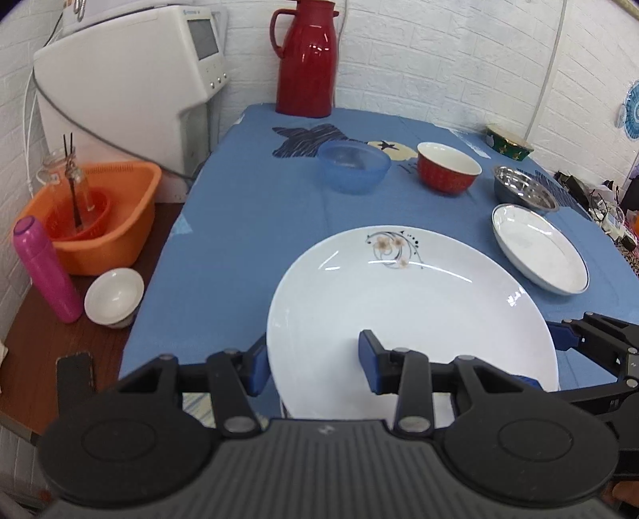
Q1. Looking at this photo, what's the depth of the spot at (x=195, y=133)? Tell me briefly.
A1. Around 62.5 centimeters.

Q2. Give me the depth of the spot at (x=516, y=165). Tell me briefly.
A2. Estimated at 65.1 centimeters.

Q3. How far away from the viewer does the spot at (x=243, y=347) sit? Answer in a sentence.
A3. The camera is 21.4 centimeters from the spot at (x=243, y=347).

Q4. Compute the depth of the spot at (x=298, y=329) in camera coordinates. Answer in a sentence.
A4. The depth is 15.2 centimeters.

Q5. distance from camera to the spot at (x=345, y=347)? Tell me briefly.
A5. About 16.2 centimeters from the camera.

